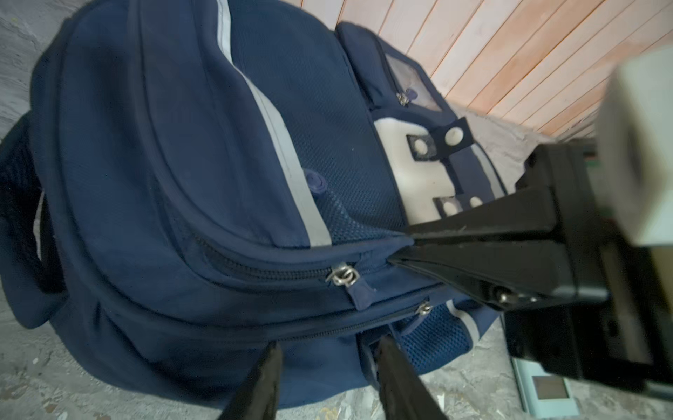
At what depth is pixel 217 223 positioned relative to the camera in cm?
9.0

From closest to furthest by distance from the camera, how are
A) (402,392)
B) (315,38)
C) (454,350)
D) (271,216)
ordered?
(402,392)
(271,216)
(454,350)
(315,38)

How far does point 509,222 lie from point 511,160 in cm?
51.7

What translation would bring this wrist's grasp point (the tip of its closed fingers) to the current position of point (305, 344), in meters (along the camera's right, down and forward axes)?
(-0.013, 0.014, 0.033)

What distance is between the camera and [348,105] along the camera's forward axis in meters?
0.174

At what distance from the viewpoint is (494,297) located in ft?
0.353

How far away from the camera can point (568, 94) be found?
0.553m

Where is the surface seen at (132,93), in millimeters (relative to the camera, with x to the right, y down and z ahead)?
(-82, -47, 97)

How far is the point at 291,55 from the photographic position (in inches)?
6.69

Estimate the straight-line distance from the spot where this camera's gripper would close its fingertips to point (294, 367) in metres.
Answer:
0.042

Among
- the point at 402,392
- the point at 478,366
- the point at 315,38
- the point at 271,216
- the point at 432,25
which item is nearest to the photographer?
the point at 402,392

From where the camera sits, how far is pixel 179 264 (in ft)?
0.318

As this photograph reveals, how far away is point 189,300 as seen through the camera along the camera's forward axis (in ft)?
0.329

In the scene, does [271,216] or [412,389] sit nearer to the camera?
[412,389]

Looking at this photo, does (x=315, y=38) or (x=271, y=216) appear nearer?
(x=271, y=216)

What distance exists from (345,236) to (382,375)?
0.167 ft

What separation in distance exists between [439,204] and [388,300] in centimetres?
8.3

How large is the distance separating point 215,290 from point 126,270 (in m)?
0.035

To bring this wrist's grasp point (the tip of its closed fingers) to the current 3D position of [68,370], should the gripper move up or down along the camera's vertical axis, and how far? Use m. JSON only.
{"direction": "down", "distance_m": 0.056}

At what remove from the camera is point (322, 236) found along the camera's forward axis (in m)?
0.100

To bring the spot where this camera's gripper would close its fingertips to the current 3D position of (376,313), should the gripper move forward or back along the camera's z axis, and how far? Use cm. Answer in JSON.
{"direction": "forward", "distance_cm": 3.3}

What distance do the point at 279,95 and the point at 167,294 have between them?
120 millimetres

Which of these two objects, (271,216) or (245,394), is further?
(271,216)

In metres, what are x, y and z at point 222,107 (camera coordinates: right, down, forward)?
(-0.053, -0.049, 0.114)

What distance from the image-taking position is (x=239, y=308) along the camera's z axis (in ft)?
0.343

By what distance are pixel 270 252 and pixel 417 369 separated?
0.436 ft

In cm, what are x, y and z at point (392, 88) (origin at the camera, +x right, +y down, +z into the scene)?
(5.5, -10.7, 21.1)
